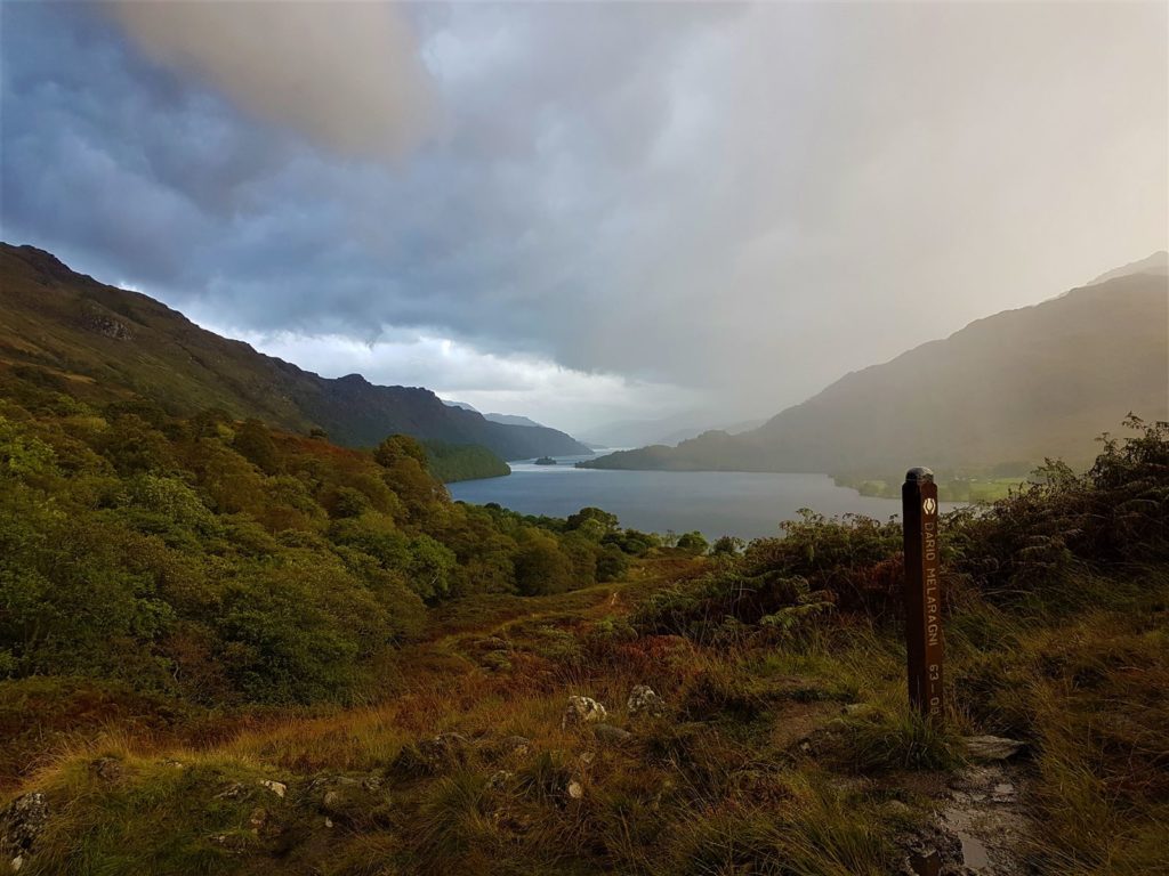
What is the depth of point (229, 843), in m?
3.688
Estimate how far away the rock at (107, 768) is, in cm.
419.5
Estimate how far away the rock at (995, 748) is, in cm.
319.5
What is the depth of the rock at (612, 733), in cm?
450.0
